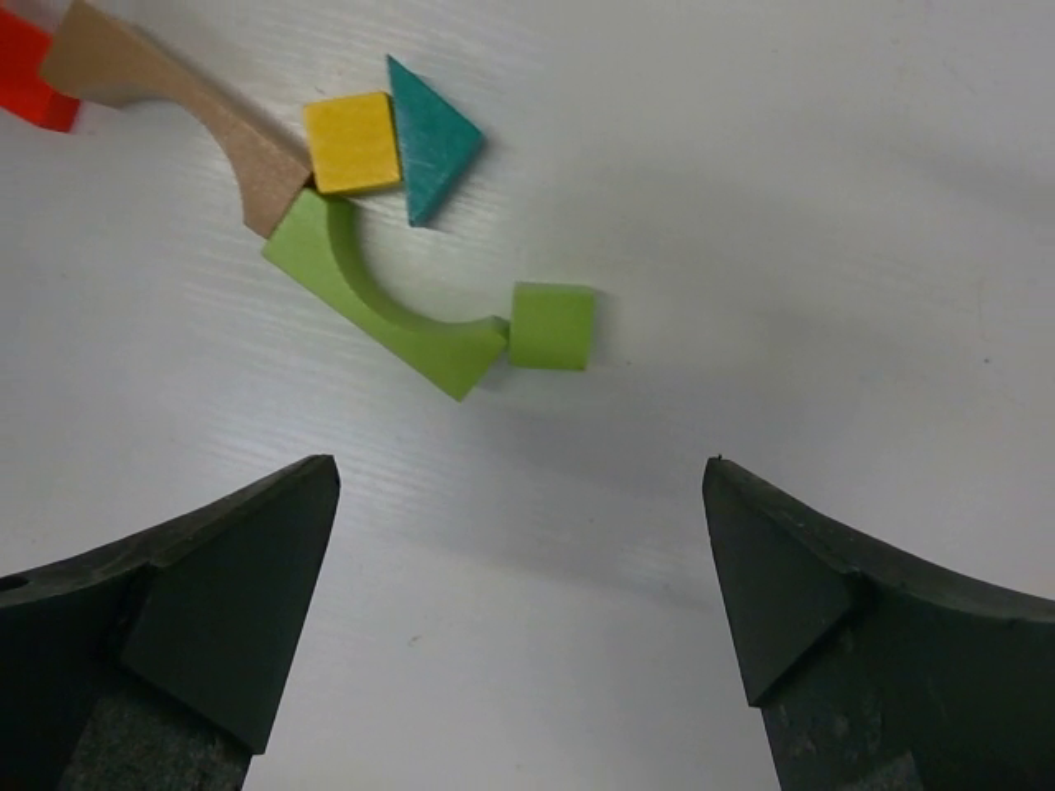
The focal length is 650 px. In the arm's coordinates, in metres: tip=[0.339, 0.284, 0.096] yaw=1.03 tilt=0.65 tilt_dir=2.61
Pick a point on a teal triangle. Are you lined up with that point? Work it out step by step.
Teal triangle: pixel (440, 140)
Spot straight below the gripper: (528, 394)
Gap right in the picture ≈ -0.024 m
Gap up in the picture ≈ 0.080 m
Picture right, in the arm's axes = (cos(yaw), sin(yaw)) = (cos(1.03), sin(1.03)) = (0.515, 0.857)
Picture up, in the arm's axes = (-sin(yaw), cos(yaw)) = (-0.857, 0.515)
Move = gap right × picture right + gap up × picture up = -0.024 × (0.515, 0.857) + 0.080 × (-0.857, 0.515) = (-0.081, 0.021) m
Goal = tip + move = (0.339, 0.284) + (-0.081, 0.021) = (0.258, 0.305) m
Length of the move = √((-0.081)² + 0.021²) = 0.084 m
Lined up (within 0.02 m)? 0.084 ≥ 0.02, so no
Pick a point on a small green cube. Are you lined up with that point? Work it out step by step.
Small green cube: pixel (551, 328)
Spot straight below the gripper: (528, 394)
Gap right in the picture ≈ 0.007 m
Gap up in the picture ≈ 0.027 m
Picture right, in the arm's axes = (cos(yaw), sin(yaw)) = (cos(1.03), sin(1.03)) = (0.515, 0.857)
Picture up, in the arm's axes = (-sin(yaw), cos(yaw)) = (-0.857, 0.515)
Move = gap right × picture right + gap up × picture up = 0.007 × (0.515, 0.857) + 0.027 × (-0.857, 0.515) = (-0.020, 0.020) m
Goal = tip + move = (0.339, 0.284) + (-0.020, 0.020) = (0.319, 0.304) m
Length of the move = √((-0.020)² + 0.020²) = 0.028 m
Lined up (within 0.02 m)? 0.028 ≥ 0.02, so no
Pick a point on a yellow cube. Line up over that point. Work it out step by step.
Yellow cube: pixel (350, 127)
Spot straight below the gripper: (528, 394)
Gap right in the picture ≈ -0.049 m
Gap up in the picture ≈ 0.084 m
Picture right, in the arm's axes = (cos(yaw), sin(yaw)) = (cos(1.03), sin(1.03)) = (0.515, 0.857)
Picture up, in the arm's axes = (-sin(yaw), cos(yaw)) = (-0.857, 0.515)
Move = gap right × picture right + gap up × picture up = -0.049 × (0.515, 0.857) + 0.084 × (-0.857, 0.515) = (-0.097, 0.001) m
Goal = tip + move = (0.339, 0.284) + (-0.097, 0.001) = (0.242, 0.285) m
Length of the move = √((-0.097)² + 0.001²) = 0.097 m
Lined up before moving (within 0.02 m)? 0.097 ≥ 0.02, so no
